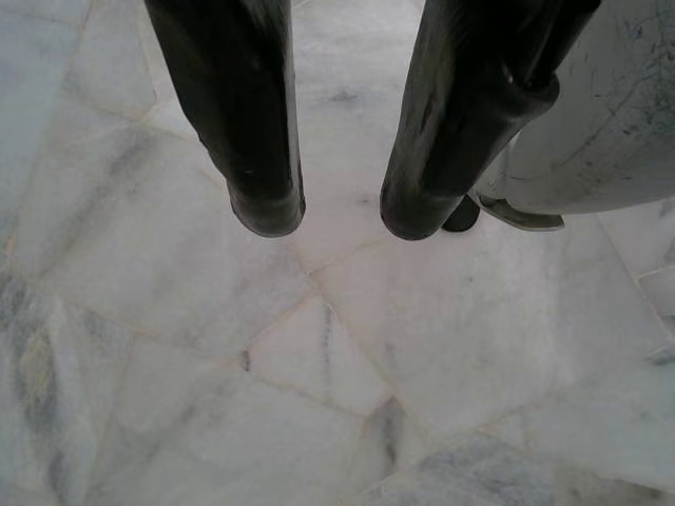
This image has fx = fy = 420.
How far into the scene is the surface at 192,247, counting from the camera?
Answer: ~63.2 centimetres
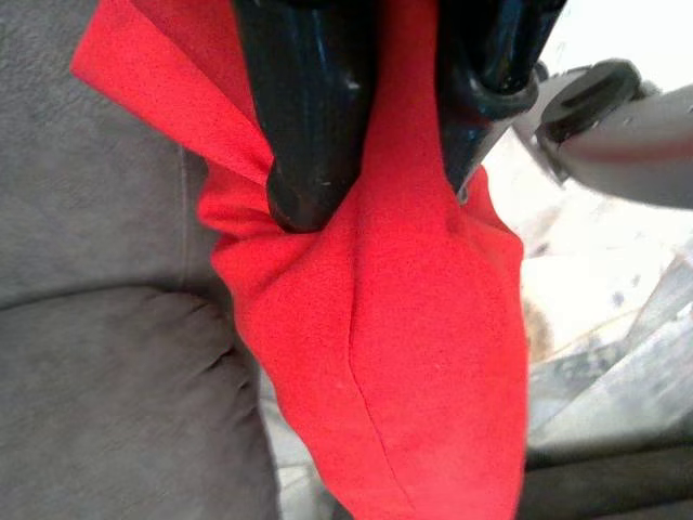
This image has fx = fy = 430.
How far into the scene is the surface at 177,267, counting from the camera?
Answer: ~31.0 centimetres
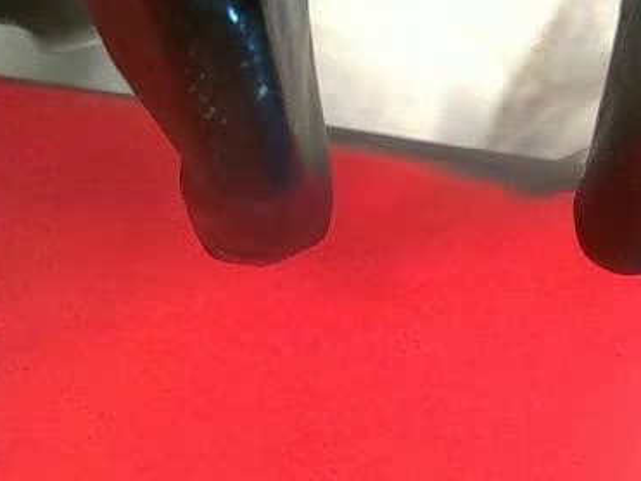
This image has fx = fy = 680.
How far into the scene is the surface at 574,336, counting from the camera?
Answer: ~27.2 centimetres
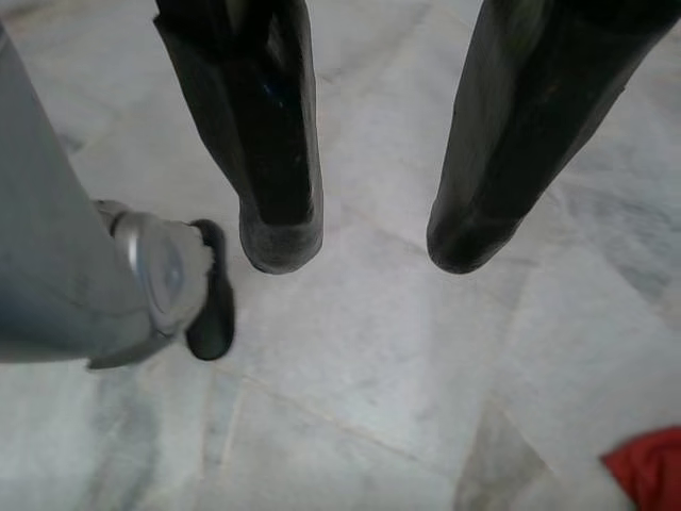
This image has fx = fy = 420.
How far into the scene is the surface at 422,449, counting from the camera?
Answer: ~57.9 centimetres
